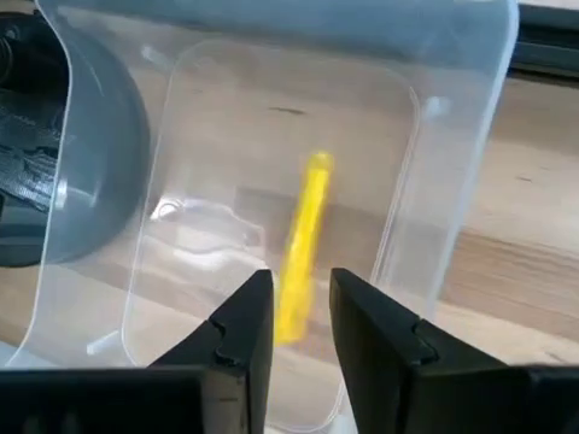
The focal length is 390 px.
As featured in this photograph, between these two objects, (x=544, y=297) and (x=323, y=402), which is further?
(x=323, y=402)

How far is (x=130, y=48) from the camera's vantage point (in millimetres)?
190

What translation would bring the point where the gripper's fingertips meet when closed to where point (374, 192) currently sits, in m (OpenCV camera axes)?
(0.033, -0.030, 0.066)

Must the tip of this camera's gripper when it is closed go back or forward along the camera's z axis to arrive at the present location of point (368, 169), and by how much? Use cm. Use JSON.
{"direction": "forward", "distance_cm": 6.6}

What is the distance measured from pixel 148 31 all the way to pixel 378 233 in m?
0.146

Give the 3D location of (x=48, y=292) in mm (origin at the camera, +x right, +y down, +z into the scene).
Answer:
(-139, 44, 217)

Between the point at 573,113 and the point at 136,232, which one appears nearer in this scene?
the point at 573,113

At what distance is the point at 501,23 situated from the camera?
5.80 inches

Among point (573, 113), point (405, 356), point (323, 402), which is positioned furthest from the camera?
point (323, 402)

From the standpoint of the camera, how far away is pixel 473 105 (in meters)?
0.165

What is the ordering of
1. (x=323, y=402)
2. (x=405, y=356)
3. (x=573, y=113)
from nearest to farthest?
(x=405, y=356), (x=573, y=113), (x=323, y=402)

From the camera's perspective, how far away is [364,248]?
0.586ft

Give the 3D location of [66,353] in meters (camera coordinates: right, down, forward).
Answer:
(-0.129, 0.079, 0.217)

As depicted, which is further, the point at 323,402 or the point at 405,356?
the point at 323,402

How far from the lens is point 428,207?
17.2 cm

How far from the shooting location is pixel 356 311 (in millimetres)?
81

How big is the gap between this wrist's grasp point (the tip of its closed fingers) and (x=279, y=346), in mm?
92

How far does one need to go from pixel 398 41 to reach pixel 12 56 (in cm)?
16.6

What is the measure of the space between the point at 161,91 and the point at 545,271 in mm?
191

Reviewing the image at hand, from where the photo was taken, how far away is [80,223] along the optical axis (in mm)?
161

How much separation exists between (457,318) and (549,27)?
118mm

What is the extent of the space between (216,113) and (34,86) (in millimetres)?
85

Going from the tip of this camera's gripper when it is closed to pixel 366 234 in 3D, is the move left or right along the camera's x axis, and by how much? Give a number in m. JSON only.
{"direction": "right", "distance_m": 0.030}

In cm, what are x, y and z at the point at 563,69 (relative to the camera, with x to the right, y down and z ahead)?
(10.1, -5.5, 14.9)

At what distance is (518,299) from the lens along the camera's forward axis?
0.549 ft

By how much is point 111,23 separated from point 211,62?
0.057 meters

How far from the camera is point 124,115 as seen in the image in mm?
176
